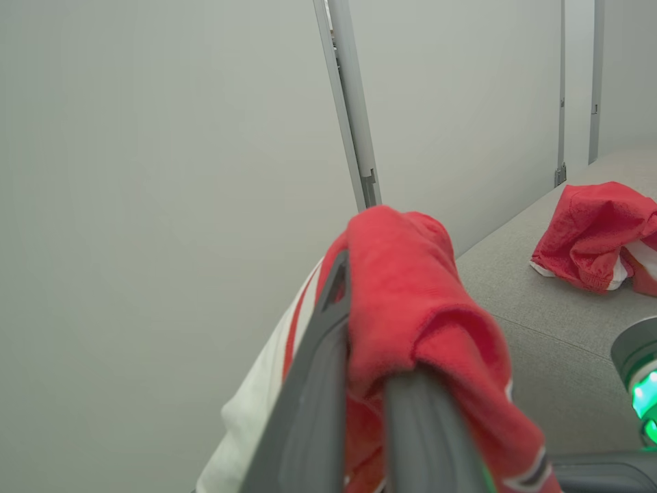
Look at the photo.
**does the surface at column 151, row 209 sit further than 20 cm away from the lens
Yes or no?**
yes

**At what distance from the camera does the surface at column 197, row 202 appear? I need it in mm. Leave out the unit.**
558

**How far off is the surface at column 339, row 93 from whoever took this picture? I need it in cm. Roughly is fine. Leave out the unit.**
67

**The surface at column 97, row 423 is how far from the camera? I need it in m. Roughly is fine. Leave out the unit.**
0.54

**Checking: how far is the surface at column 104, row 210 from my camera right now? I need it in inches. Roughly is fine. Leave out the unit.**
19

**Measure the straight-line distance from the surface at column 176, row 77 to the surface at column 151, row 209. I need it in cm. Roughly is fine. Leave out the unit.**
20

